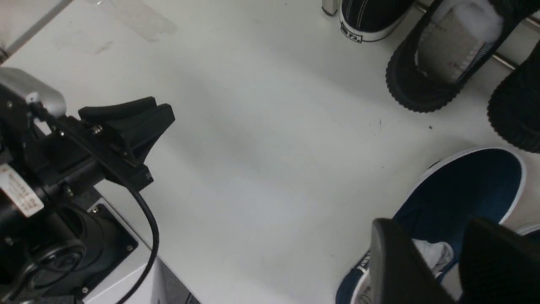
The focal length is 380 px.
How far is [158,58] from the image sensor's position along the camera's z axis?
585 mm

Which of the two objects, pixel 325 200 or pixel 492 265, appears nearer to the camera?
pixel 492 265

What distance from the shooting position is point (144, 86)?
0.575m

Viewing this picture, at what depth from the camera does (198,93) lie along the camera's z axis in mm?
557

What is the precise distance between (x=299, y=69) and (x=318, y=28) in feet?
0.224

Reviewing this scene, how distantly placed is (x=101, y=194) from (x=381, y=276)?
531mm

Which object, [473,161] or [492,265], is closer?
[492,265]

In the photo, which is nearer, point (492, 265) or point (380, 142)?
point (492, 265)

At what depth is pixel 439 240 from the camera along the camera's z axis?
0.432 metres

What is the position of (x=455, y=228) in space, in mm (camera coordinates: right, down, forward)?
(207, 82, 431)

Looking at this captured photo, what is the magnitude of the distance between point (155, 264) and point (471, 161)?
40.5 cm

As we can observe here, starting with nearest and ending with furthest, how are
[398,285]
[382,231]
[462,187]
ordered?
[398,285]
[382,231]
[462,187]

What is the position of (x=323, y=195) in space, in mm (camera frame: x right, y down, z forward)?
(67, 52, 492)

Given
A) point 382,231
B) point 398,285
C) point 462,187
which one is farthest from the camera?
point 462,187

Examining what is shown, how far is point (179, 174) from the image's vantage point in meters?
0.528

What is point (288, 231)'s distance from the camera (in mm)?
487

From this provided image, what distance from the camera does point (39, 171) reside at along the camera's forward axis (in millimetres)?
323

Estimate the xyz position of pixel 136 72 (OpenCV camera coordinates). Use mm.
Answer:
(-206, -126, 584)

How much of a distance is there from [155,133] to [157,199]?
0.160m

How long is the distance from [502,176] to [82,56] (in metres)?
0.612

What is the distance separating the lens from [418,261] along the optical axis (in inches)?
3.47

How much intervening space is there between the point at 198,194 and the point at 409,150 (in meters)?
0.281

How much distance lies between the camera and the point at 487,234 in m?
0.107
